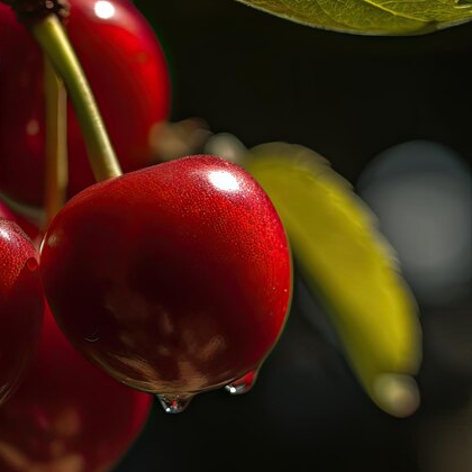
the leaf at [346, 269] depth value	0.201 metres
